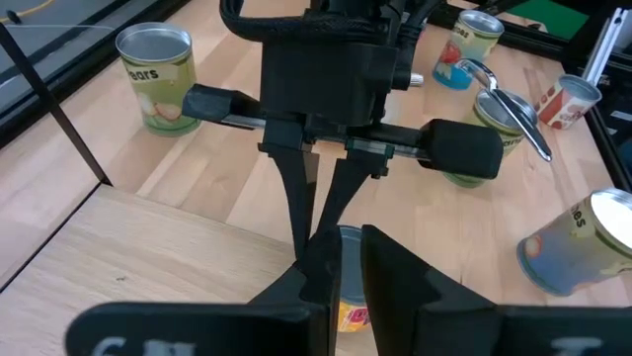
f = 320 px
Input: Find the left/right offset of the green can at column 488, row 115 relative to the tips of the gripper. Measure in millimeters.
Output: 163 mm to the right.
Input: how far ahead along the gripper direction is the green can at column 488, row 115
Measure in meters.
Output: 0.235 m.
